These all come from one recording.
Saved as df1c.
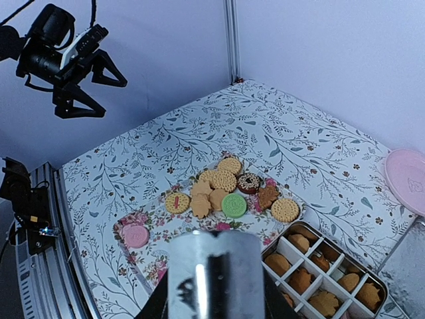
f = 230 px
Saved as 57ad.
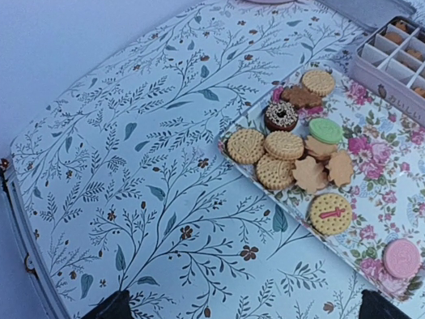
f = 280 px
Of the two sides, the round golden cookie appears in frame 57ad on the right.
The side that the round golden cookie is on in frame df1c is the right.
